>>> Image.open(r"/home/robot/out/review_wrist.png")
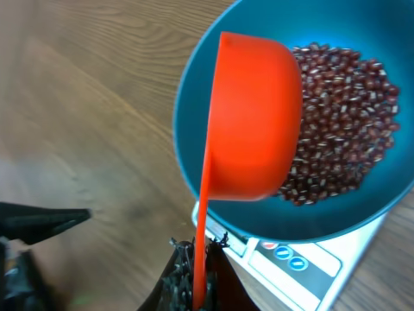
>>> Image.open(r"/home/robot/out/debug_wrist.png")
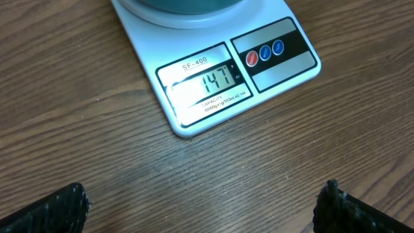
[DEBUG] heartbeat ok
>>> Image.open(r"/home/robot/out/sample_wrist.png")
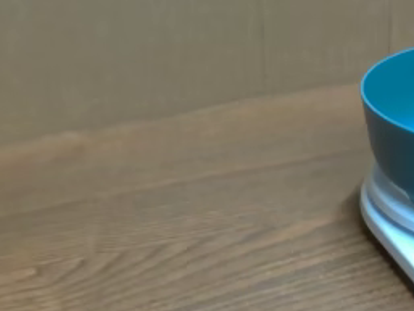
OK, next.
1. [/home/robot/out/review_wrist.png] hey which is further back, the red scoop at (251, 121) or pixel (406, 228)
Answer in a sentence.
Checking the red scoop at (251, 121) against pixel (406, 228), the farther from the camera turns out to be pixel (406, 228).
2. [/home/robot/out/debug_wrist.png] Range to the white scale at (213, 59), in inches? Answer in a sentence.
Along the camera's viewing axis, the white scale at (213, 59) is 8.3 inches out.
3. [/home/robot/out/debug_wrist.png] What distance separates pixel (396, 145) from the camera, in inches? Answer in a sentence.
The distance from the camera to pixel (396, 145) is 8.8 inches.
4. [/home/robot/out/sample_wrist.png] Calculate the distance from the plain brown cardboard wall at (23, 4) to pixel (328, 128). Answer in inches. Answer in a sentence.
The real-world distance between the plain brown cardboard wall at (23, 4) and pixel (328, 128) is approximately 13.2 inches.
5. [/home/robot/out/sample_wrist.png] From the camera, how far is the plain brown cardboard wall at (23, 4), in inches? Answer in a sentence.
The range from the camera to the plain brown cardboard wall at (23, 4) is 21.1 inches.
